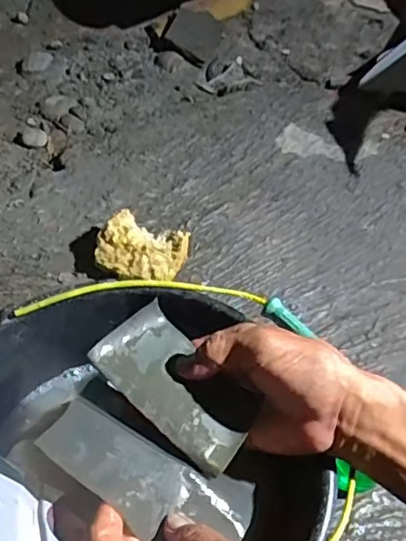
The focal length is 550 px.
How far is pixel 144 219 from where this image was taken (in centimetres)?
78.0

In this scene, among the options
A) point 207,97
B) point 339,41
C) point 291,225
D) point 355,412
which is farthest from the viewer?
point 339,41

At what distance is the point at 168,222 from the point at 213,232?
63mm

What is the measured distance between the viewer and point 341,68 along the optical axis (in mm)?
1115

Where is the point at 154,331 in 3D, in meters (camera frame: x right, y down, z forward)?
(-0.035, 0.043, 0.380)

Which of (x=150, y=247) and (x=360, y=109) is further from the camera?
(x=360, y=109)

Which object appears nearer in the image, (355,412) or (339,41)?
(355,412)

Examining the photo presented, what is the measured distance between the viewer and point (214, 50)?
1117 millimetres

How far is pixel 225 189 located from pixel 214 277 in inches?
6.61

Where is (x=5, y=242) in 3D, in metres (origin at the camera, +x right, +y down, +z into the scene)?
(-0.264, -0.037, 0.726)

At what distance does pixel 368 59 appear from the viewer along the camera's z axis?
113.8cm

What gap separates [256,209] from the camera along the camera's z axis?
80.9 cm

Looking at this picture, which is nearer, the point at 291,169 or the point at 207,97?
the point at 291,169

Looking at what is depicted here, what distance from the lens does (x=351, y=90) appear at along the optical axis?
3.267 ft

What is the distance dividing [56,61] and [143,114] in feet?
0.74

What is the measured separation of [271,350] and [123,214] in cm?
41.4

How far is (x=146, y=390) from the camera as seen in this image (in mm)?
350

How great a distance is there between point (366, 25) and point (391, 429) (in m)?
1.04

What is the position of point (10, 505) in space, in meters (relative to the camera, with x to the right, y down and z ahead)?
(-0.104, 0.127, 0.275)

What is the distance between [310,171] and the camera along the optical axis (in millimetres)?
871

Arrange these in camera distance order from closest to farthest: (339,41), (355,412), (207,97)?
(355,412) → (207,97) → (339,41)

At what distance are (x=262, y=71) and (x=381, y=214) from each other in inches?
16.23

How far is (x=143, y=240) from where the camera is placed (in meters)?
0.70
